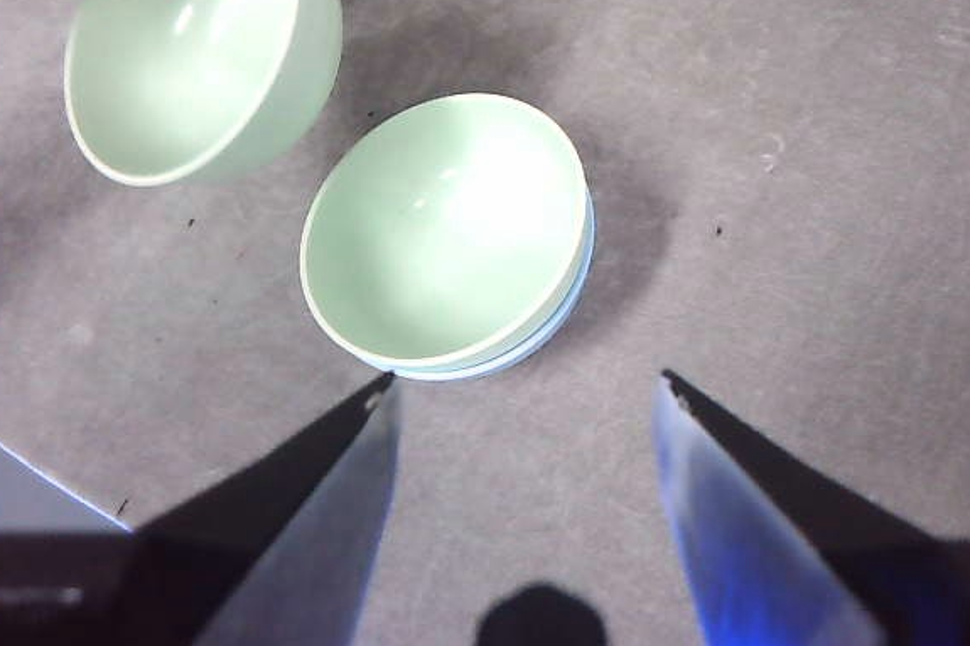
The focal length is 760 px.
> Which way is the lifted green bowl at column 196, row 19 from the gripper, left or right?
From what I can see, left.
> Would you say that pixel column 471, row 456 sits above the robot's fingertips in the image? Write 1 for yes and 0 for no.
0.
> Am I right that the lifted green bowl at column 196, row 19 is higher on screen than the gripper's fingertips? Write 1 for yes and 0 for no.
1.
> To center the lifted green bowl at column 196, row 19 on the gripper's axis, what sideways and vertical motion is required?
Shift 16.5 cm to the left and 3.9 cm up.
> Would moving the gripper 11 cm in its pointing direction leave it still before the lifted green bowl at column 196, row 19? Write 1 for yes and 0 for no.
1
